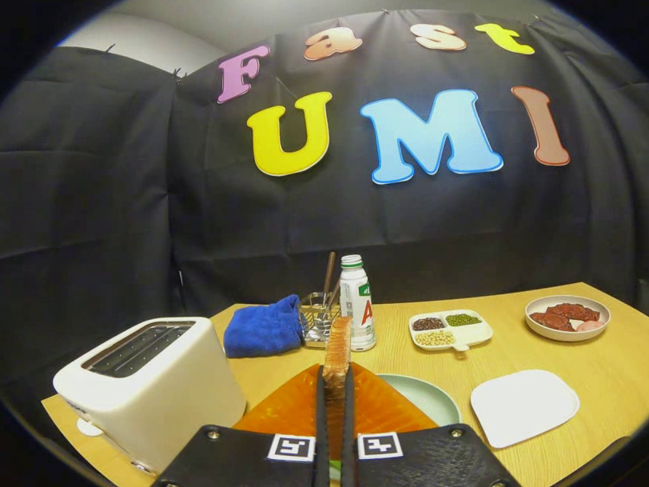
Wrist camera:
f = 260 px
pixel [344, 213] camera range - 747 millimeters
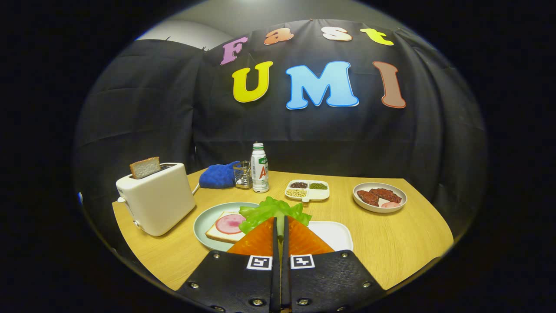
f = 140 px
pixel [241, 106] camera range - 824 millimeters
